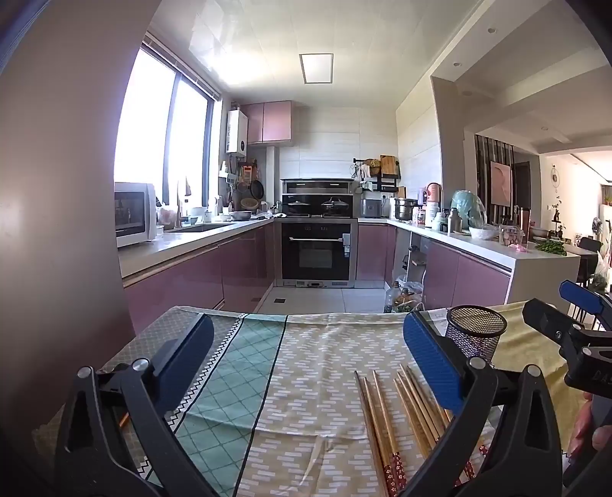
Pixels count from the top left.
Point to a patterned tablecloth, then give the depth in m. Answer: (x=306, y=382), 0.28 m
